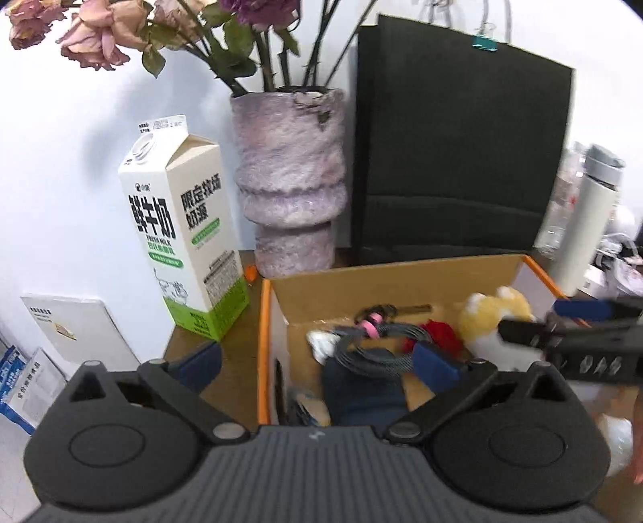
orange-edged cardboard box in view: 1
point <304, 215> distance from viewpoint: 32 centimetres
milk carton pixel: <183, 237>
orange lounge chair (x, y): no orange lounge chair in this image
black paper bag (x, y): <458, 141>
